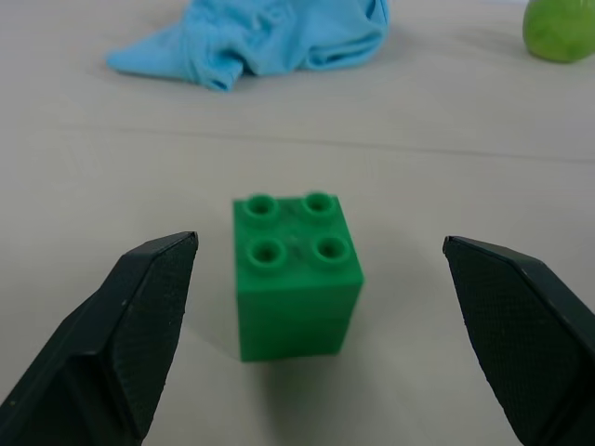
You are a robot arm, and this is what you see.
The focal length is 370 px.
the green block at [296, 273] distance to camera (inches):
3.5
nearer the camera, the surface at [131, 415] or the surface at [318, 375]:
surface at [131, 415]
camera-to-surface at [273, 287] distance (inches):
3.4
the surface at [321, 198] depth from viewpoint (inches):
4.1
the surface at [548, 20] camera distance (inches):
12.8
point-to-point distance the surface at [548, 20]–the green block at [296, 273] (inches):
15.1
